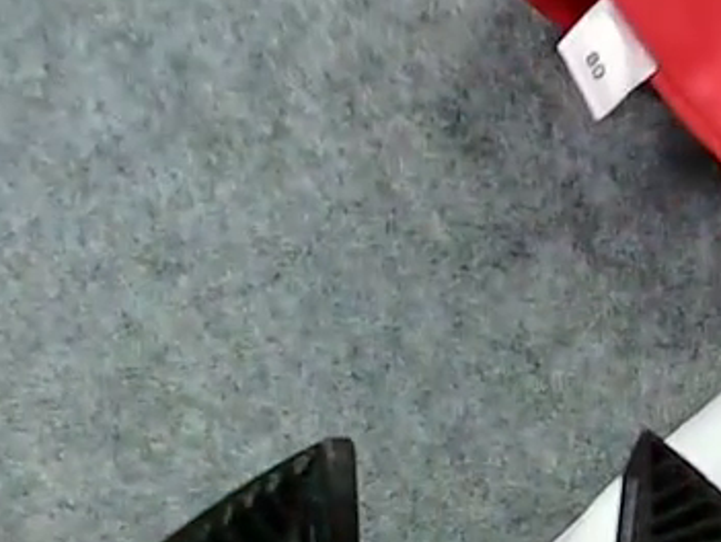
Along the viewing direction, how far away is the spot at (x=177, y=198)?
Approximately 24.1 centimeters.
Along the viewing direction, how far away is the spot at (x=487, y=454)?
Approximately 22.6 centimeters.
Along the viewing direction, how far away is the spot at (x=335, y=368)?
Approximately 23.2 centimeters.
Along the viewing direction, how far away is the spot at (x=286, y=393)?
Approximately 23.2 centimeters.
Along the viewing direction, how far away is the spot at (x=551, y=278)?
Approximately 22.9 centimeters.
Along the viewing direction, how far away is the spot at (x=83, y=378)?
Approximately 23.8 centimeters.
